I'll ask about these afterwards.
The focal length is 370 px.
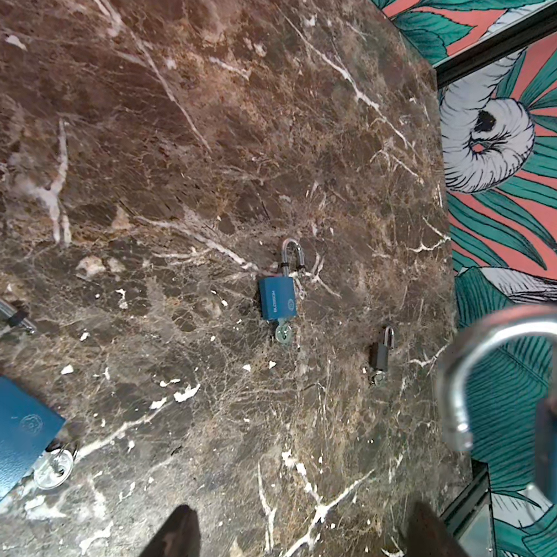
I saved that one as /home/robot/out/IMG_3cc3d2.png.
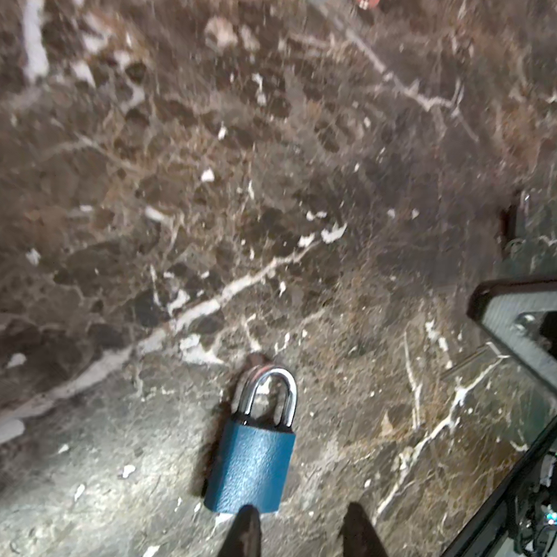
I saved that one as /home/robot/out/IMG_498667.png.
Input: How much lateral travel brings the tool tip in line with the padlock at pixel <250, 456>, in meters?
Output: left by 0.021
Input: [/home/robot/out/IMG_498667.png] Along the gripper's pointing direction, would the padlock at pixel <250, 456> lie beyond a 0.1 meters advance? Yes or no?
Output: no
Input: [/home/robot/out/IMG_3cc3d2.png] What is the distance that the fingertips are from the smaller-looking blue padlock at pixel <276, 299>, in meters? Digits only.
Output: 0.241
